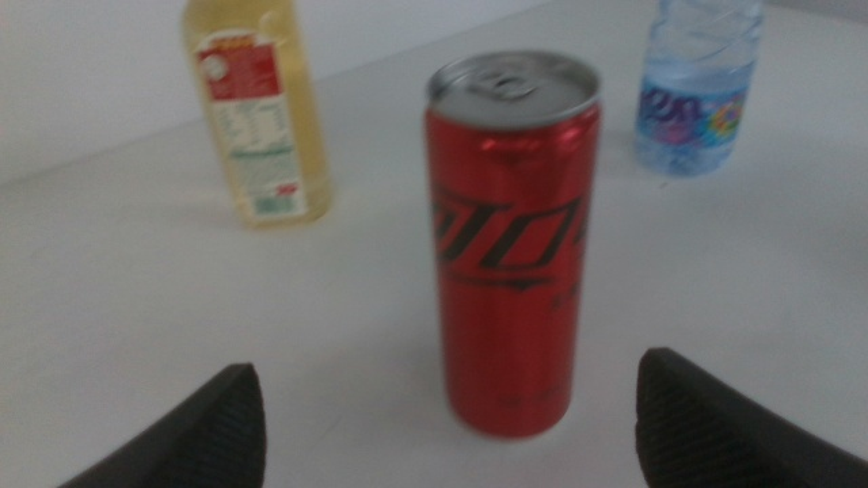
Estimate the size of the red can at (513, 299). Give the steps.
Real size ≈ 15.1 cm
Edges: (513, 52), (513, 435)
Apparent size = 435 - 52 = 383 px
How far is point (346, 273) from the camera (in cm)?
35.9
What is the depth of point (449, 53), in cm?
63.8
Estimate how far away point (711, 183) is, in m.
0.397
